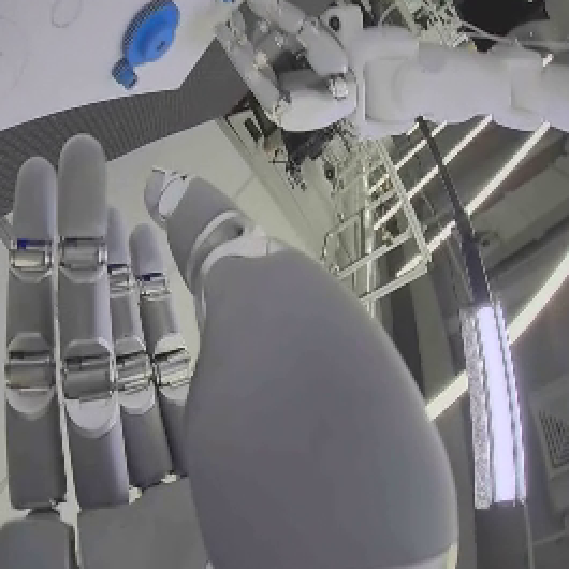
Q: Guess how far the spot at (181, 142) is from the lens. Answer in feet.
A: Roughly 3.4 ft
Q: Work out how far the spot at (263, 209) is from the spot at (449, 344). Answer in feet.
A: Roughly 6.6 ft
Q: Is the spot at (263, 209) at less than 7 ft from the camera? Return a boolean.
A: True
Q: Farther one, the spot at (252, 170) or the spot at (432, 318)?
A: The spot at (432, 318)
